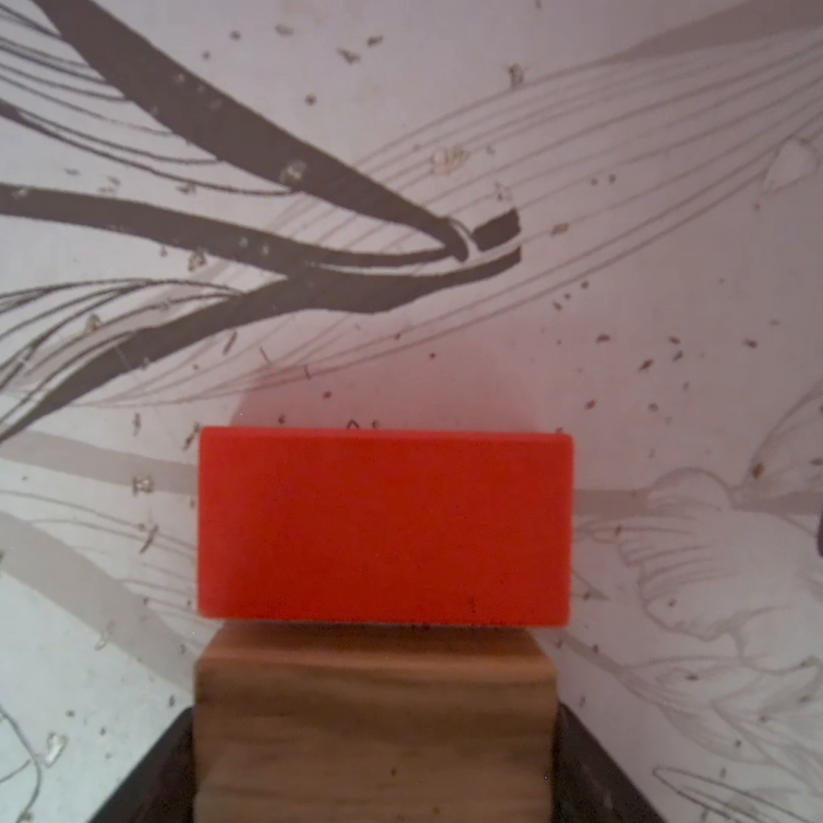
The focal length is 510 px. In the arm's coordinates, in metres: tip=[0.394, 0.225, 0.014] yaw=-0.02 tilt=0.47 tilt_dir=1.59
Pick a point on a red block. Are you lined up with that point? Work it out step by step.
Red block: at (386, 531)
Going straight down, the gripper lands at: (376, 738)
Offset right in the picture ~ 0.001 m
Offset up in the picture ~ 0.038 m
Picture right, in the arm's axes = (cos(yaw), sin(yaw)) = (cos(-0.02), sin(-0.02)) = (1.000, -0.020)
Picture up, in the arm's axes = (-sin(yaw), cos(yaw)) = (0.020, 1.000)
Move = offset right * picture right + offset up * picture up = 0.001 * (1.000, -0.020) + 0.038 * (0.020, 1.000) = (0.002, 0.038) m
Goal = tip + move = (0.394, 0.225) + (0.002, 0.038) = (0.396, 0.263) m
Distance to move = sqrt(0.002**2 + 0.038**2) = 0.038 m
Lined up (within 0.02 m)? 0.038 >= 0.02, so no
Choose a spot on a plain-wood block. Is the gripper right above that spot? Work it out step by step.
Plain-wood block: at (373, 757)
Going straight down, the gripper lands at: (376, 738)
Offset right in the picture ~ 0.000 m
Offset up in the picture ~ 0.004 m
Picture right, in the arm's axes = (cos(yaw), sin(yaw)) = (cos(-0.02), sin(-0.02)) = (1.000, -0.020)
Picture up, in the arm's axes = (-sin(yaw), cos(yaw)) = (0.020, 1.000)
Move = offset right * picture right + offset up * picture up = 0.000 * (1.000, -0.020) + 0.004 * (0.020, 1.000) = (0.000, 0.004) m
Goal = tip + move = (0.394, 0.225) + (0.000, 0.004) = (0.394, 0.229) m
Distance to move = sqrt(0.000**2 + 0.004**2) = 0.004 m
Lined up (within 0.02 m)? 0.004 < 0.02, so yes
